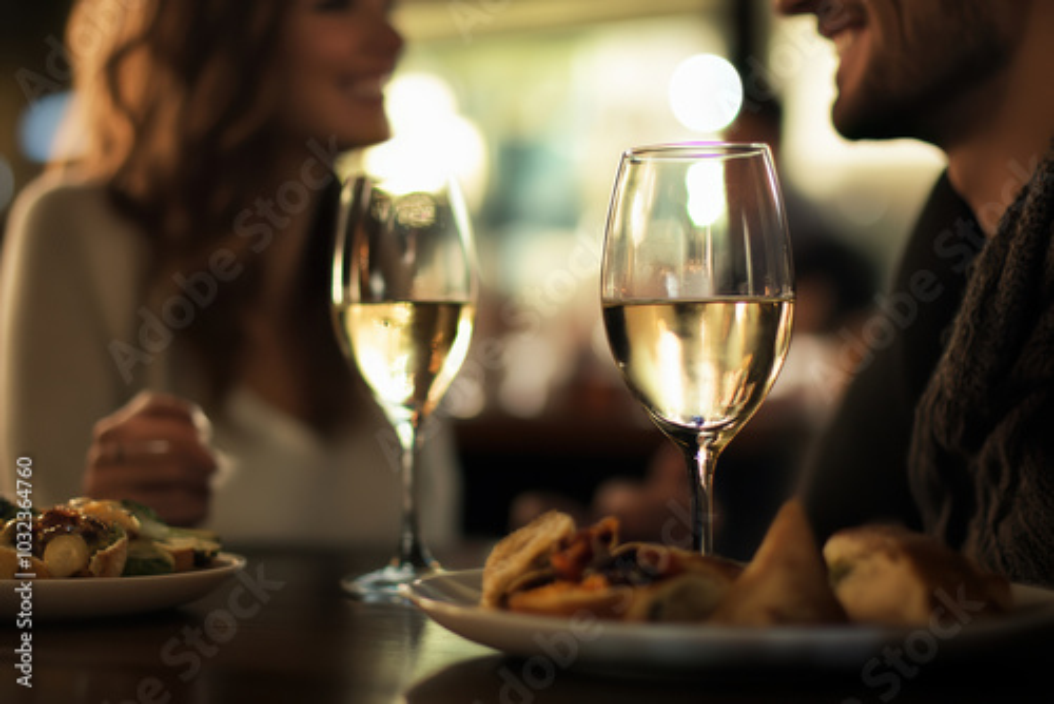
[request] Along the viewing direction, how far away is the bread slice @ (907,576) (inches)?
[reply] It's about 27.9 in away.
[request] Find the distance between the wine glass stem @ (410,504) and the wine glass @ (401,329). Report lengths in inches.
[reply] Estimated: 3.7 in.
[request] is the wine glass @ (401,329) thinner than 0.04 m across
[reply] nope
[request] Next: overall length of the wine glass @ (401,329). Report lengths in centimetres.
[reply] 21.3 cm, roughly.
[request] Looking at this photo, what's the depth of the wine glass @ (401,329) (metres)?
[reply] I'd say 0.997 m.
